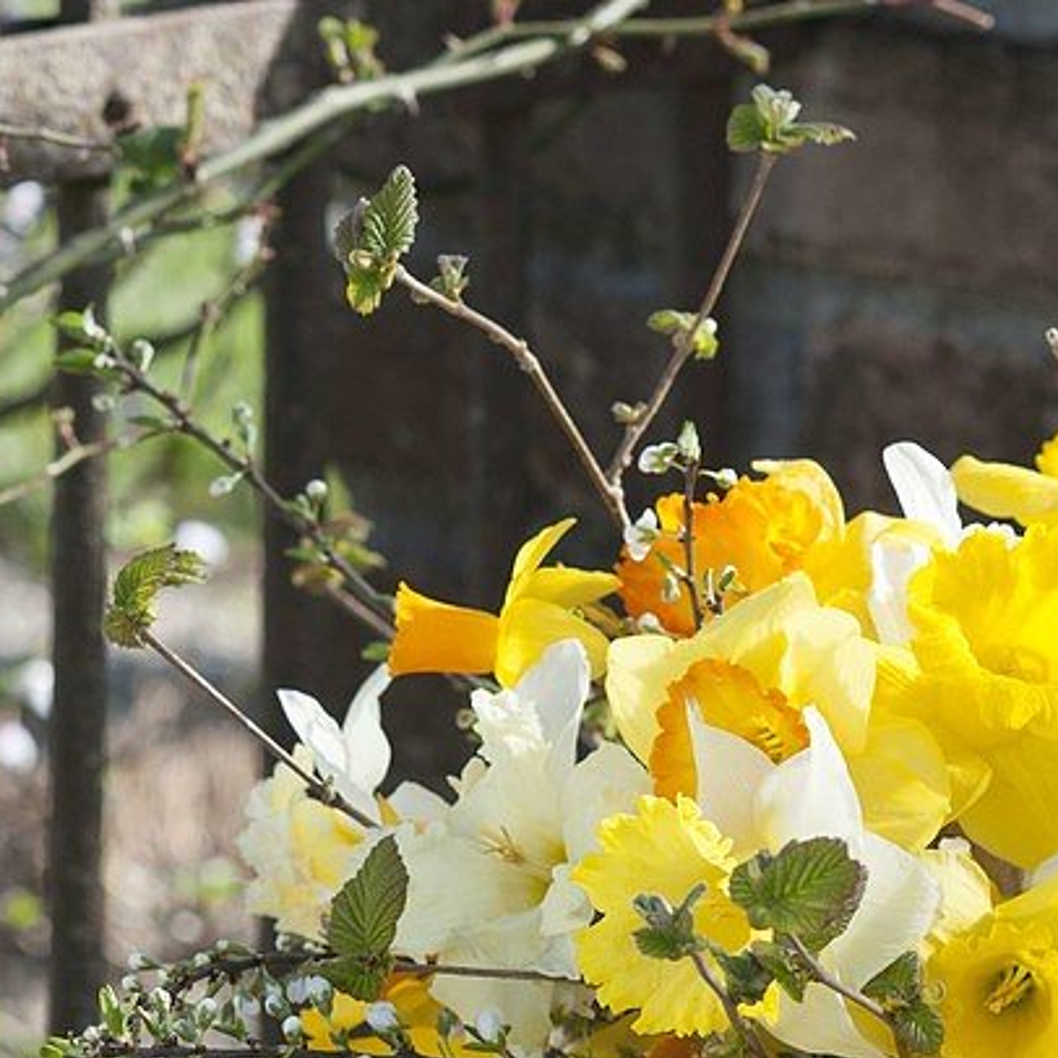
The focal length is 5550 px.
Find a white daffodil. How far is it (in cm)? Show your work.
Position in the image: (512, 848)
Edge pixels: (472, 1022), (561, 644)
Size in the image = √((561 - 472)² + (1022 - 644)²) = 388 px
Physical size ≈ 9.1 cm
Depth = focal length · physical size / size in the image = 5550 · 9.1 / 388 = 130.2 cm
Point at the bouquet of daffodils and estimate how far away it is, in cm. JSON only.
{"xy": [1046, 892], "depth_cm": 126.2}
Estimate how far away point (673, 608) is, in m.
1.321
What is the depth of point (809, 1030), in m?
1.265
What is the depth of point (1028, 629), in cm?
128.0
